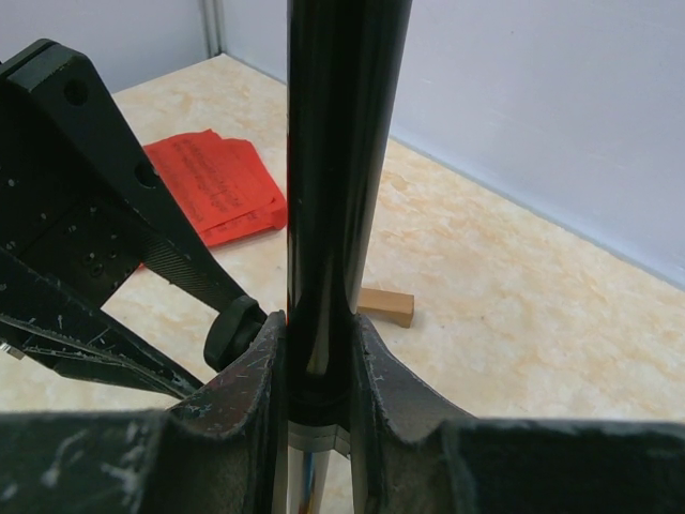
Query: i need the depth for the surface at (256, 94)
(Unit: millimetres) Digits only.
Result: 771
Query: i need the depth for the surface at (341, 246)
(Unit: millimetres) Digits only.
Result: 101
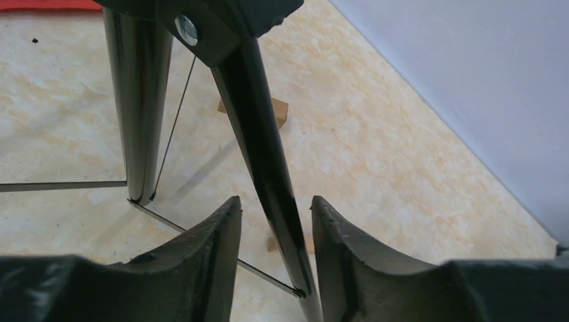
Query: i need the depth for the surface at (426, 114)
(Unit: millimetres) Digits only.
Result: 494
Query: i need the depth for the surface at (539, 155)
(Unit: millimetres) Digits only.
Result: 481
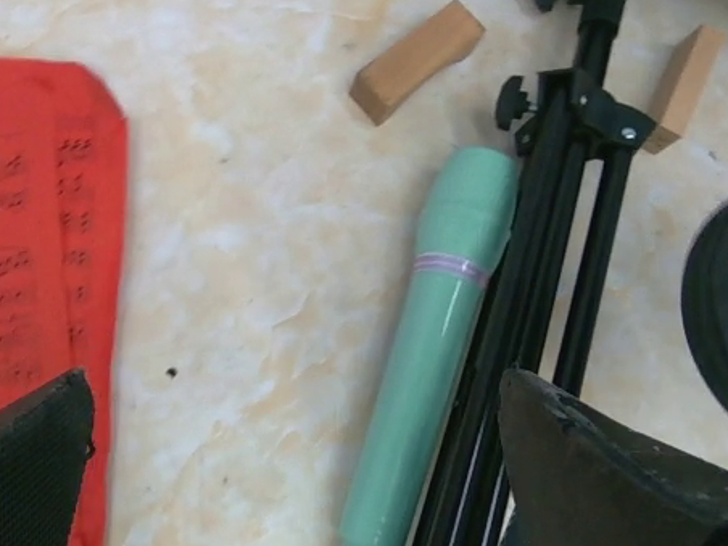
Query: i need the depth for the surface at (24, 324)
(Unit: millimetres) Digits only.
Result: 317
Query: i need the depth for the surface at (113, 435)
(Unit: millimetres) Digits only.
Result: 321
